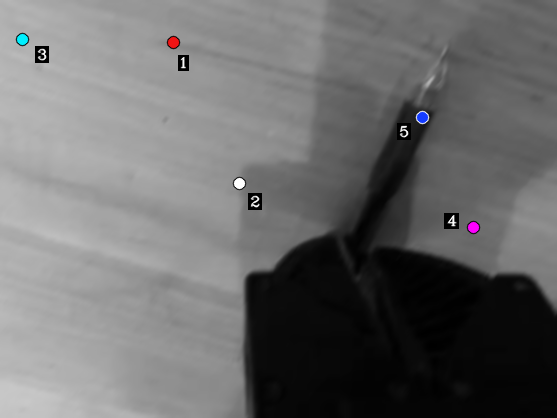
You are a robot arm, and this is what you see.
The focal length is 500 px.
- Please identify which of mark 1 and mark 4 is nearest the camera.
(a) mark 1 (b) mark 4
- a
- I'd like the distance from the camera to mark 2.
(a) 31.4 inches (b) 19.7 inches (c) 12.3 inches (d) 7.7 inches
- d
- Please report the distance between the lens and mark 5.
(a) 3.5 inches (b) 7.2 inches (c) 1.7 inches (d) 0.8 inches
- b
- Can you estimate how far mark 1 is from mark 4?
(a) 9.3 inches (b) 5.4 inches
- b
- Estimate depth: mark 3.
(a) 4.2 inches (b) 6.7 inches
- b
